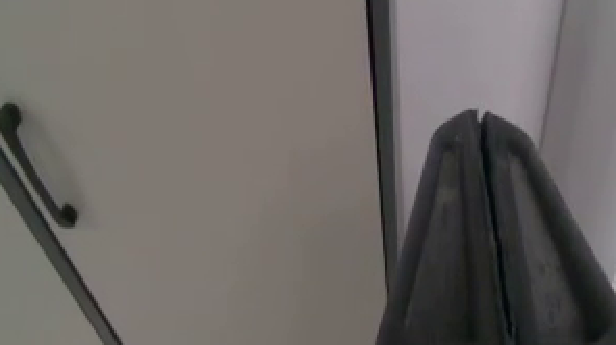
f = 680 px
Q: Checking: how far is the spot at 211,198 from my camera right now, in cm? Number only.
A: 46.7
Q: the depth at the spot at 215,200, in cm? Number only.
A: 46.8
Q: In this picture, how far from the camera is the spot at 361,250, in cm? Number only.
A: 49.3
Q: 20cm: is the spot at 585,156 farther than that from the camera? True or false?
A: True
